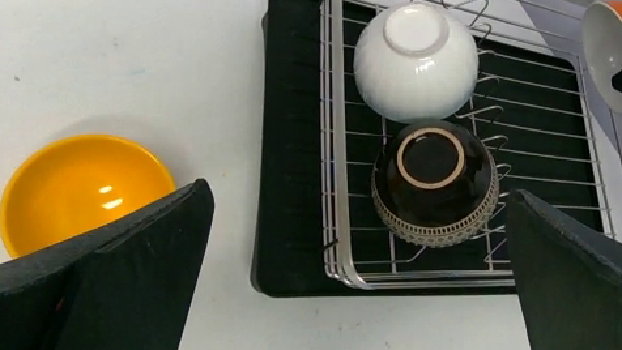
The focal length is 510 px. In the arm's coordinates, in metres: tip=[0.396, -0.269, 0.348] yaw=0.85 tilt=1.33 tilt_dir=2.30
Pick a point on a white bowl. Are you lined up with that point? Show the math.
White bowl: at (416, 56)
Going straight down, the gripper lands at: (186, 302)
Error right in the image ~ 0.132 m
Error up in the image ~ 0.193 m
Image right, in the arm's axes = (cos(yaw), sin(yaw)) = (cos(0.85), sin(0.85)) = (0.660, 0.751)
Image up, in the arm's axes = (-sin(yaw), cos(yaw)) = (-0.751, 0.660)
Move = error right * image right + error up * image up = 0.132 * (0.660, 0.751) + 0.193 * (-0.751, 0.660) = (-0.058, 0.227) m
Target = tip + move = (0.396, -0.269) + (-0.058, 0.227) = (0.338, -0.042) m
Distance to move = sqrt((-0.058)**2 + 0.227**2) = 0.234 m
Lined up (within 0.02 m)? 0.234 >= 0.02, so no
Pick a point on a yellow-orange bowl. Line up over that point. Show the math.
Yellow-orange bowl: at (82, 180)
Going straight down, the gripper lands at: (186, 302)
Error right in the image ~ -0.093 m
Error up in the image ~ 0.080 m
Image right, in the arm's axes = (cos(yaw), sin(yaw)) = (cos(0.85), sin(0.85)) = (0.660, 0.751)
Image up, in the arm's axes = (-sin(yaw), cos(yaw)) = (-0.751, 0.660)
Move = error right * image right + error up * image up = -0.093 * (0.660, 0.751) + 0.080 * (-0.751, 0.660) = (-0.121, -0.017) m
Target = tip + move = (0.396, -0.269) + (-0.121, -0.017) = (0.275, -0.286) m
Distance to move = sqrt((-0.121)**2 + (-0.017)**2) = 0.122 m
Lined up to begin with (within 0.02 m)? 0.122 >= 0.02, so no
